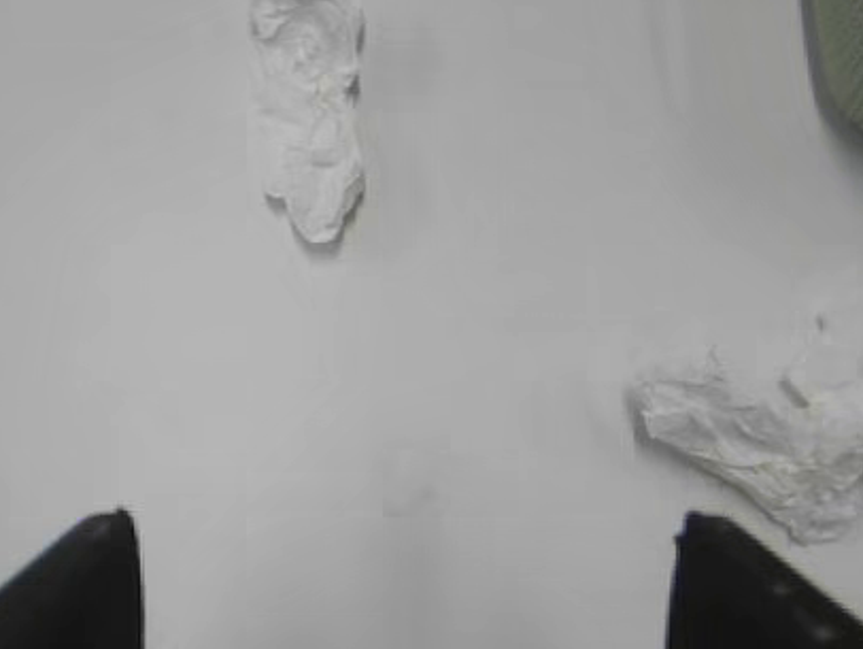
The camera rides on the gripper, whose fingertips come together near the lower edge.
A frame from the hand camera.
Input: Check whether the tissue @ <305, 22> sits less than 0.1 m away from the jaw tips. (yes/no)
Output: no
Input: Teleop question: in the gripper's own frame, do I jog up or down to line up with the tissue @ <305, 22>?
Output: up
